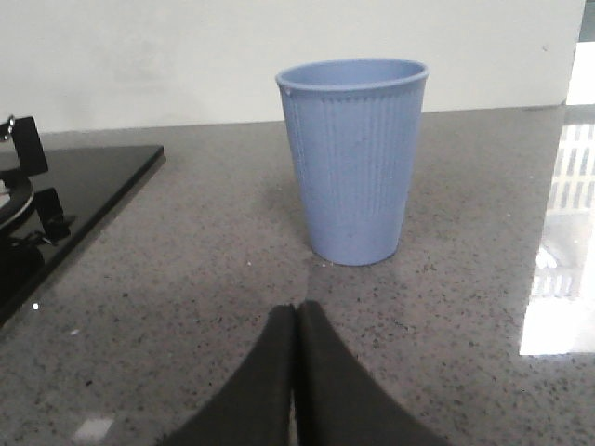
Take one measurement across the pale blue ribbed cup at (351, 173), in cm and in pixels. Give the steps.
Real span ~ 12.5 cm
Opposite edges: (351, 59), (351, 265)
Span in pixels = 265 - 59 = 206 px
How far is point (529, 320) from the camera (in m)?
0.22
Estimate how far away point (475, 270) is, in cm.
26.3
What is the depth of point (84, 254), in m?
0.31
